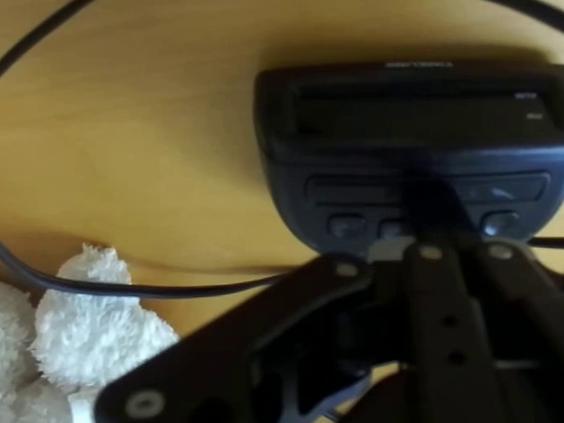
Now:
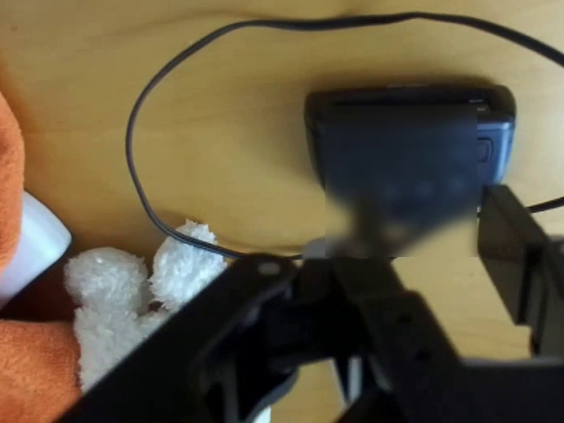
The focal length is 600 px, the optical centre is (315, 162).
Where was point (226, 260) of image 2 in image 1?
[149, 305]
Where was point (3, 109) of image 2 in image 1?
out of view
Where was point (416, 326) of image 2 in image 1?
on the gripper
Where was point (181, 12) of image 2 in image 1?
out of view
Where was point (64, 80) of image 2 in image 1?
out of view
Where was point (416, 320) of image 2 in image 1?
on the gripper
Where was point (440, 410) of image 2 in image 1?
on the gripper
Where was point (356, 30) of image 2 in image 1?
out of view
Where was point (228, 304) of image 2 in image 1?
on the gripper
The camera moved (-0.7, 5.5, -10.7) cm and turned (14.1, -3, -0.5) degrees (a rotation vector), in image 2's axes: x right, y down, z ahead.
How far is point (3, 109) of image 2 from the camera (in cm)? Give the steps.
Same point in image 1: out of view, so can't triangulate
Depth by eye ≈ 30.1 cm
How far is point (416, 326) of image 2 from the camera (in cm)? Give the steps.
Same point in image 1: it moves with the camera, so can't triangulate
Depth by eye ≈ 9.5 cm
